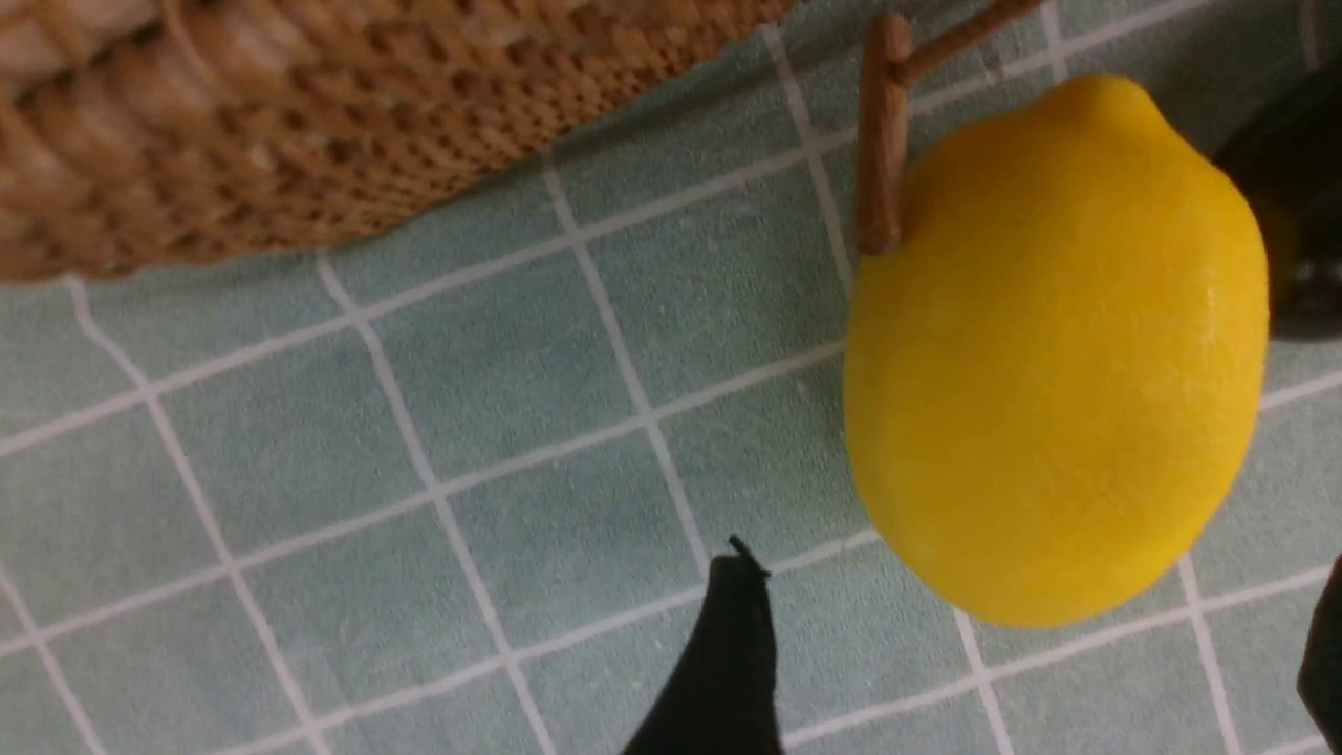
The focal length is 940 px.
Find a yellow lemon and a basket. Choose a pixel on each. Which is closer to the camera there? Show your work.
Yellow lemon: pixel (1060, 321), depth ≈ 13.3 cm
Basket: pixel (231, 127), depth ≈ 9.0 cm
Comparison: 9.0 < 13.3
Closer: basket
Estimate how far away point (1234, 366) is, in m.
0.132
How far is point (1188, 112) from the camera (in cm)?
18.2
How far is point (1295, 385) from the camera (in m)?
0.192
